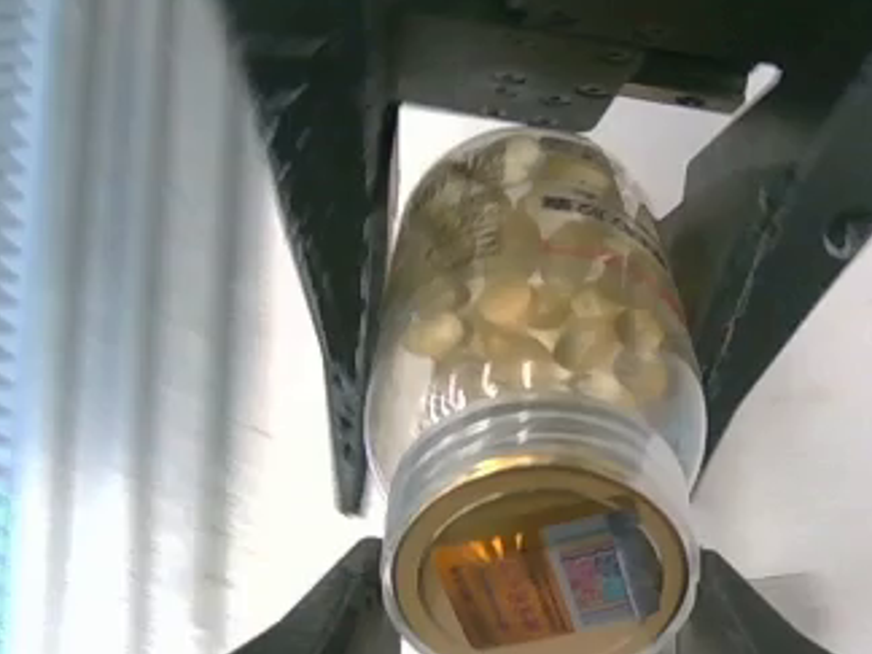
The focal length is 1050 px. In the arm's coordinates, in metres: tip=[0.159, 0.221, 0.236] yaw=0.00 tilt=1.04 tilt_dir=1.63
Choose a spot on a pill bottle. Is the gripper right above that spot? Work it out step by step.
Pill bottle: pixel (534, 437)
Spot straight below the gripper: (543, 570)
Offset right in the image ~ 0.002 m
Offset up in the image ~ 0.015 m
Image right, in the arm's axes = (cos(yaw), sin(yaw)) = (cos(0.00), sin(0.00)) = (1.000, 0.000)
Image up, in the arm's axes = (-sin(yaw), cos(yaw)) = (0.000, 1.000)
Move = offset right * image right + offset up * image up = 0.002 * (1.000, 0.000) + 0.015 * (0.000, 1.000) = (0.002, 0.015) m
Goal = tip + move = (0.159, 0.221) + (0.002, 0.015) = (0.161, 0.236) m
Length of the move = sqrt(0.002**2 + 0.015**2) = 0.015 m
Lined up (within 0.02 m)? 0.015 < 0.02, so yes
